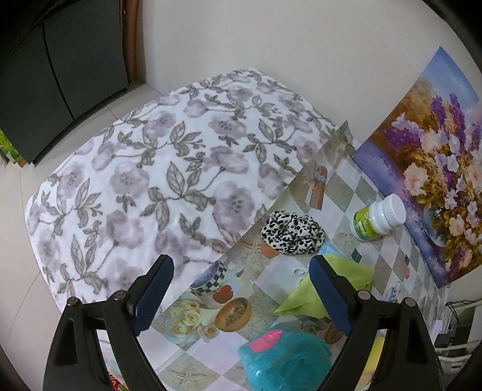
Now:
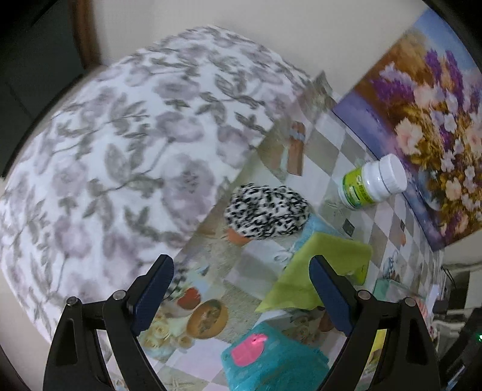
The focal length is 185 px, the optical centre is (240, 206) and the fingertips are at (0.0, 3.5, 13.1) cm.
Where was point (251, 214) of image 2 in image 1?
[281, 233]
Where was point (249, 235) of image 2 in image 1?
[278, 248]
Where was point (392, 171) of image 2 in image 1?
[392, 207]
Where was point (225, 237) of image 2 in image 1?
[259, 249]
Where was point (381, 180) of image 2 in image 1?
[384, 215]
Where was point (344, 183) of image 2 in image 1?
[354, 218]
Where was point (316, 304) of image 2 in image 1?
[323, 314]
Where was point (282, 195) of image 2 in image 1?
[305, 221]
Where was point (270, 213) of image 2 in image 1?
[295, 233]
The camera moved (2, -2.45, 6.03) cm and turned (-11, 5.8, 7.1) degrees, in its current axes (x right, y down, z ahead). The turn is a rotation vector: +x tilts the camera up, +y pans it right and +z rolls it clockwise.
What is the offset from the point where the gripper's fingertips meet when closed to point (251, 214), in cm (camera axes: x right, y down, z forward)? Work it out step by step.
Same point in image 1: (281, 233)
Lens distortion: small
With the camera's turn undone = (281, 233) rotated by (11, -5.8, -7.1) degrees = (262, 193)
Parallax in y = 193 - 214 = -21 px
Pixels from centre = 193 - 206 = -13 px
Depth = (focal length * move down - pixels from centre * move ahead) / parallax = (185 * (-2.45) - (-13) * 6.03) / (-21) = (-453.25 - (-78.39)) / (-21) = -374.86 / (-21) = 17.9 cm
Right of the camera = (x - centre x) * depth / focal length = (251 - 240) * 17.9 / 185 = 1.1 cm
Down from the camera = (y - centre y) * depth / focal length = (214 - 206) * 17.9 / 185 = 0.8 cm
From the fingertips = (right, down, depth) - fingertips = (1.1, 0.8, 17.9) - (0.0, 3.5, 13.1) = (1.1, -2.7, 4.8) cm
Between the fingers? no
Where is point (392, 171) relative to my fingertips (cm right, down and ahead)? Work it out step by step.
Same point in image 1: (392, 207)
Lens distortion: too large to triangulate
Depth: about 16.3 cm
Right of the camera: about 18.2 cm
Down from the camera: about -4.2 cm
From the fingertips = (right, down, depth) - fingertips = (18.2, -4.2, 16.3) - (0.0, 3.5, 13.1) = (18.2, -7.7, 3.2) cm
Between the fingers? no
